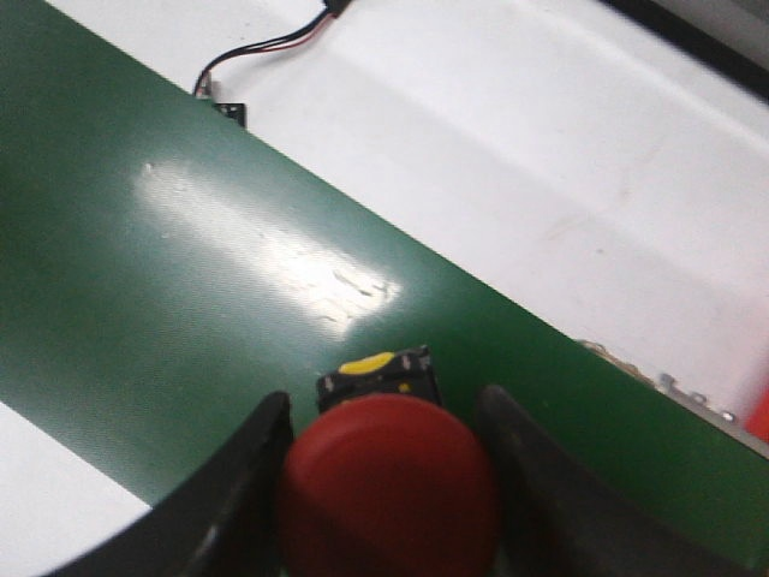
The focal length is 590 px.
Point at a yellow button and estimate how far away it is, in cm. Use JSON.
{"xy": [367, 366], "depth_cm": 11.3}
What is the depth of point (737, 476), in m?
0.230
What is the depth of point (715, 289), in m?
0.309
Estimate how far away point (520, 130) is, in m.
0.322
